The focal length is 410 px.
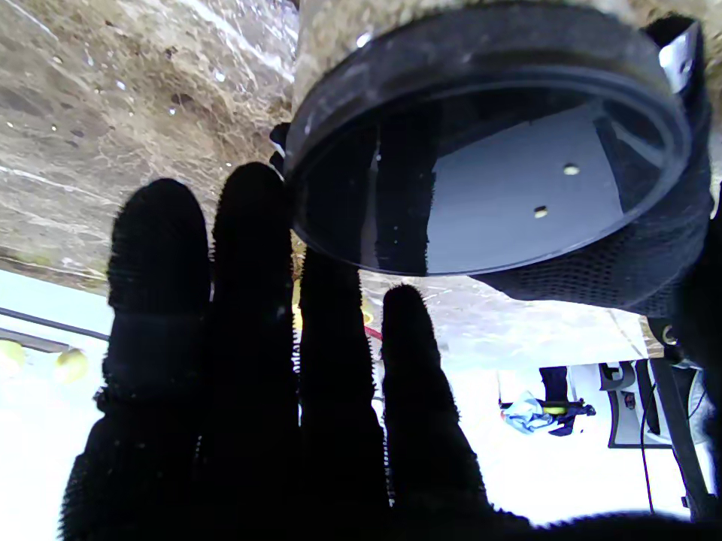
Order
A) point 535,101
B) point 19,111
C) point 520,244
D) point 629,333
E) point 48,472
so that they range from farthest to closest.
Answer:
1. point 629,333
2. point 48,472
3. point 19,111
4. point 520,244
5. point 535,101

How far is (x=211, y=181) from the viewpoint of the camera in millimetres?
250

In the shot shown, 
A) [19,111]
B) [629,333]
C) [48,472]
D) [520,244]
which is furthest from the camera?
[629,333]

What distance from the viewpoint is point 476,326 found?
55.1cm

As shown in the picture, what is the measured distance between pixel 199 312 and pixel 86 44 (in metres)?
0.141

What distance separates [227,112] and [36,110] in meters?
0.096

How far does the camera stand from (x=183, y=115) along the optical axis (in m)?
0.197

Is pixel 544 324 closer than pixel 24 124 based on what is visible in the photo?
No

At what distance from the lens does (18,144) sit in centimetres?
21.9

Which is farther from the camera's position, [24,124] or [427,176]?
[24,124]

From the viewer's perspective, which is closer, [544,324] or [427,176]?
[427,176]

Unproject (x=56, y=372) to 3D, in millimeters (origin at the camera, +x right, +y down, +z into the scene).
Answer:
(-382, 127, 497)

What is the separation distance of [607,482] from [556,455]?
0.288m

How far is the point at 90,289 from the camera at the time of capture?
0.443 metres

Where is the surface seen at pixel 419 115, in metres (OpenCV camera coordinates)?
(0.011, -0.029, 0.077)

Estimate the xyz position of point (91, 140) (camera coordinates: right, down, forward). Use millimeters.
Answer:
(-146, -71, 215)

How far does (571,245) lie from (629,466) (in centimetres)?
258.2

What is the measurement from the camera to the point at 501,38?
2.84 inches

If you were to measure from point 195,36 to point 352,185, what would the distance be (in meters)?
0.112

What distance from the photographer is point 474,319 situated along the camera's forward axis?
1.708 ft

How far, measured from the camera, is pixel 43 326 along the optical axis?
501 millimetres

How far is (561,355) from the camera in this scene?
2.317 ft
